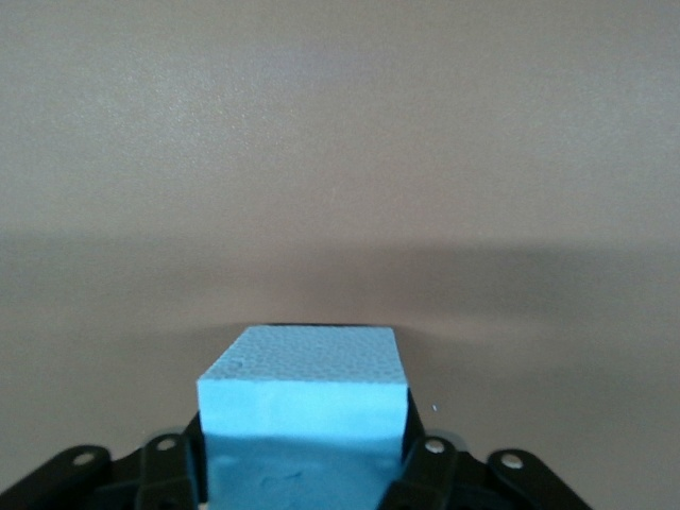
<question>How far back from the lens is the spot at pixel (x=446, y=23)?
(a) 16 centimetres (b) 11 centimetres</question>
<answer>a</answer>
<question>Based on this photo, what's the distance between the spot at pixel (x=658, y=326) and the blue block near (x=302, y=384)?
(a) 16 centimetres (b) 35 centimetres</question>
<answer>a</answer>
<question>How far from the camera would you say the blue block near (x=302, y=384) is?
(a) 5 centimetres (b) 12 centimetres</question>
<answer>b</answer>
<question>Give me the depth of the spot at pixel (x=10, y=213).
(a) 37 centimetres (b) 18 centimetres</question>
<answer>b</answer>
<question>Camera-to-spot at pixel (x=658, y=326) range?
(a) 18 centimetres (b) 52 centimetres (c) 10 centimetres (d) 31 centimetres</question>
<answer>a</answer>
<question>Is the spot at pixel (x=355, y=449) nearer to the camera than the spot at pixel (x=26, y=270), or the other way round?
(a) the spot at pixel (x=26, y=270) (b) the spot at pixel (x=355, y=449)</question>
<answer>b</answer>
